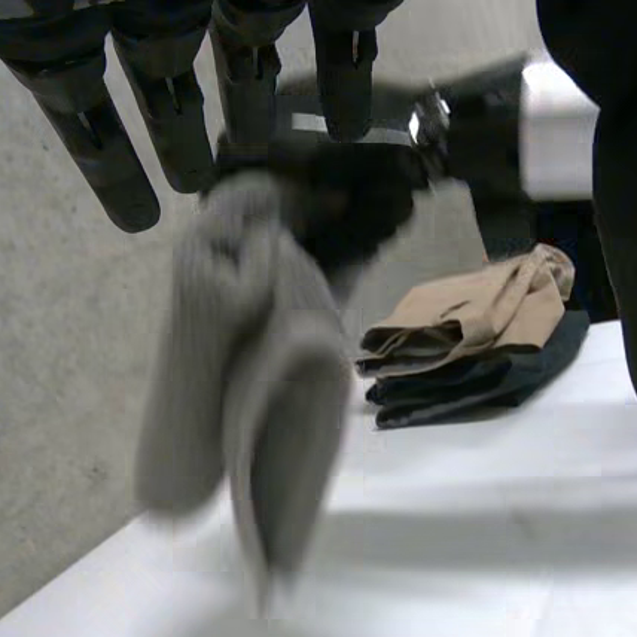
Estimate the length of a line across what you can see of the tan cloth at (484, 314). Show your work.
Physical span ≈ 26.1 cm
Edge pixels: (361, 356), (570, 285)
Span in pixels = √((570 - 361)² + (356 - 285)²) = 221 px
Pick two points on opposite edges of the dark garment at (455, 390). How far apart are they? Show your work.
Physical span ≈ 24.9 cm
Edge pixels: (377, 419), (581, 344)
Span in pixels = √((581 - 377)² + (419 - 344)²) = 217 px
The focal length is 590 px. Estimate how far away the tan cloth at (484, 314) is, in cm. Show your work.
Depth = focal length · physical span / span in pixels = 590 · 26.1 / 221 = 69.7 cm
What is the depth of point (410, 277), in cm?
128.8
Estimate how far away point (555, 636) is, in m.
0.318
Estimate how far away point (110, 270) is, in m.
0.738
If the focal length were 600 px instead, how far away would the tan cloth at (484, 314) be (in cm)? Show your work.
Depth = focal length · physical span / span in pixels = 600 · 26.1 / 221 = 70.9 cm
